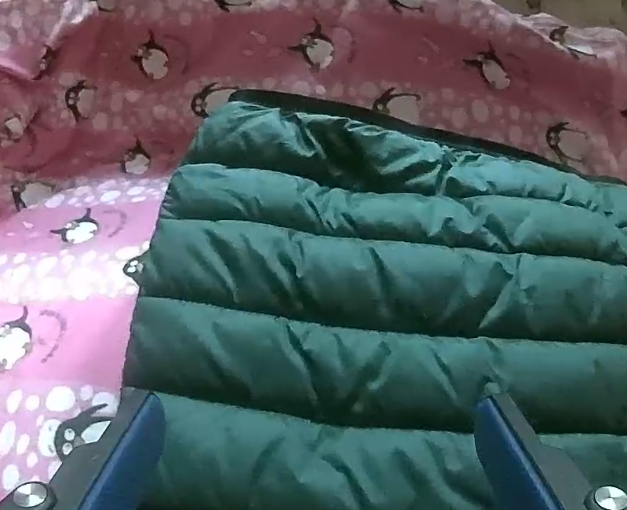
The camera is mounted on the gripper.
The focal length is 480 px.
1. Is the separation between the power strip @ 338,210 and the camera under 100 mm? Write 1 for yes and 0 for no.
no power strip visible
